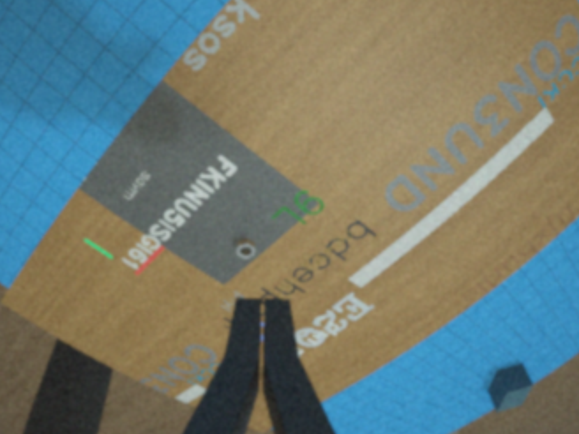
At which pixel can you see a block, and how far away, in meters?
[509, 387], 0.343 meters

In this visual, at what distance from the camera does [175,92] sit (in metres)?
0.194

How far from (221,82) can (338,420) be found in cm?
32.0

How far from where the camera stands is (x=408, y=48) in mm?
190

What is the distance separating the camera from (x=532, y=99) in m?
0.209

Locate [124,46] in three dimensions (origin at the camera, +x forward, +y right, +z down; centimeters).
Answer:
(17.9, -7.4, -7.5)

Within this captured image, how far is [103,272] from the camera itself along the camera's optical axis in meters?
0.256

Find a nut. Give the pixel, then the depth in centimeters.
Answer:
(246,244), 24.2 centimeters

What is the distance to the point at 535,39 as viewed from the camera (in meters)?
0.190

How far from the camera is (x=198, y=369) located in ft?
1.040

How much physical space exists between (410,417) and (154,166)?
33.5cm

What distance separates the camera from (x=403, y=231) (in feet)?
0.828

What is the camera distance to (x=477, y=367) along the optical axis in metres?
0.352

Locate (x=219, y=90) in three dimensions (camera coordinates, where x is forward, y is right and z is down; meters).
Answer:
(0.195, -0.032, -0.057)
